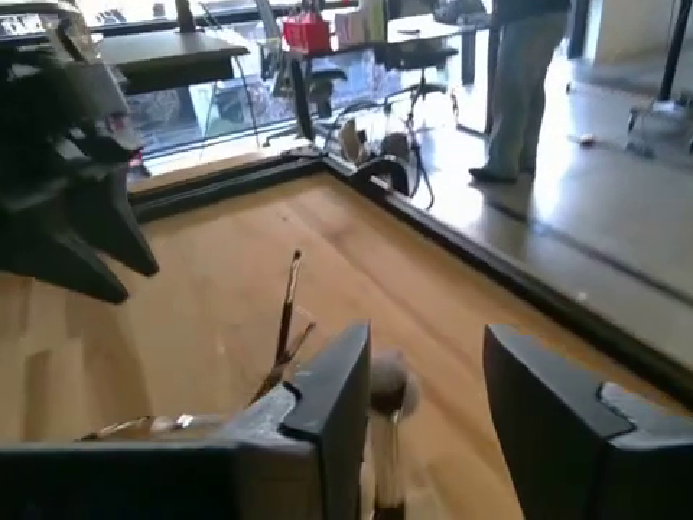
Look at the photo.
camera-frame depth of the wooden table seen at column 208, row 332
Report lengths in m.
0.449
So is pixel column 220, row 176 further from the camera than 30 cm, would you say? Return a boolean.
true
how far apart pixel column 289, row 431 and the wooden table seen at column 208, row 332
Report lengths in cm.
41.0
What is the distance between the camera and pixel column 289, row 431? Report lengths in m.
0.060
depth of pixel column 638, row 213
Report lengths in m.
2.290
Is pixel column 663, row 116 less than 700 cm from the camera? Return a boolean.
true
